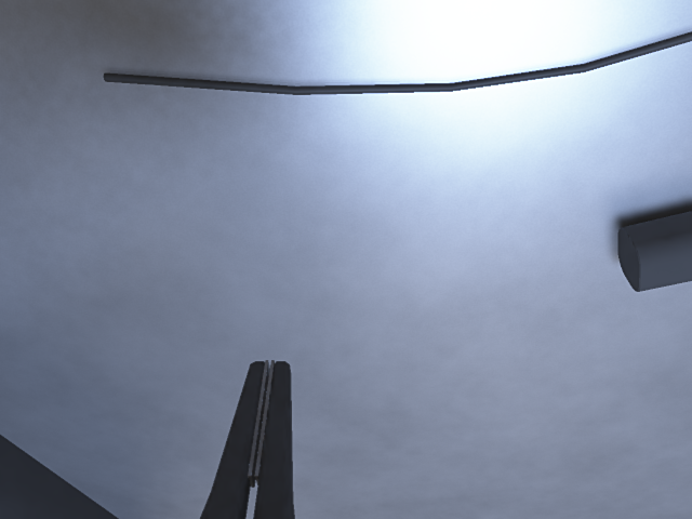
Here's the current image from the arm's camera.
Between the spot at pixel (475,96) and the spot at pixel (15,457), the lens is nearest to the spot at pixel (475,96).
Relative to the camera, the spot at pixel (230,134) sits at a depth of 8.6 in.
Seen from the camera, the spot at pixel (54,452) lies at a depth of 16.3 in.
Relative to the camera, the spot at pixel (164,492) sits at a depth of 18.1 in.
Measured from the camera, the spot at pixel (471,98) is 8.0 in away.
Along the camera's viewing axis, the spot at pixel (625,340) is 11.8 in out.
